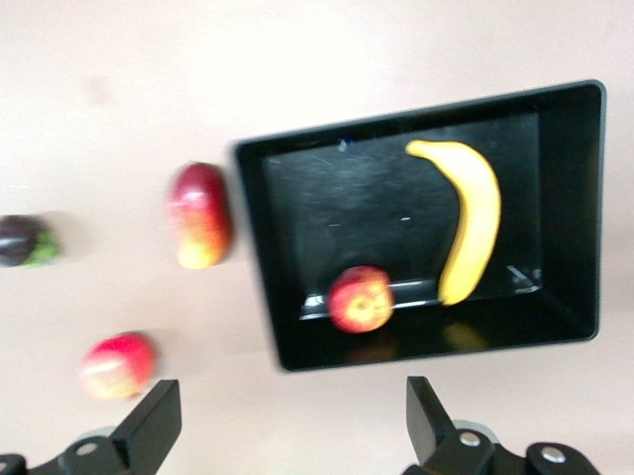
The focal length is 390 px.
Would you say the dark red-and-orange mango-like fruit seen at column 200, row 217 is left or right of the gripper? For the dark red-and-orange mango-like fruit seen at column 200, row 217, it's left.
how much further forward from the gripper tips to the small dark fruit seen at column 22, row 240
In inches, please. About 11.2 inches along the axis.
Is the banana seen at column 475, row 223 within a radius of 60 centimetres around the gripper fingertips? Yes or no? Yes.
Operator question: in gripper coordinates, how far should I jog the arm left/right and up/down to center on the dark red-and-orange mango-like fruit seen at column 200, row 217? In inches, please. The sideways and vertical offset from the gripper's axis to the dark red-and-orange mango-like fruit seen at column 200, row 217 is 4.6 inches to the left and 2.6 inches up.
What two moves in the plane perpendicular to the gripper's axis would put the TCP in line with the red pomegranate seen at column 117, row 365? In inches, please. To line the gripper up with the red pomegranate seen at column 117, row 365 in its own frame, it should move 9.3 inches to the left and 4.5 inches down.
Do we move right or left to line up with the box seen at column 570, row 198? Pretty sure it's right.
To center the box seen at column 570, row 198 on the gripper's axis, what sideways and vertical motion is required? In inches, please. Aligning the claw with the box seen at column 570, row 198 in the tool frame takes 10.2 inches to the right and 3.4 inches up.
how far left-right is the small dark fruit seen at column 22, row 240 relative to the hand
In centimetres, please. Around 33.8 centimetres to the left.
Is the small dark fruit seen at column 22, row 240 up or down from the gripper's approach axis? To aim directly at the small dark fruit seen at column 22, row 240, the end effector must shift, in its own frame, up.
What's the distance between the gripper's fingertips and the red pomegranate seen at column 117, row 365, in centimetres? Around 39.3 centimetres, I'd say.
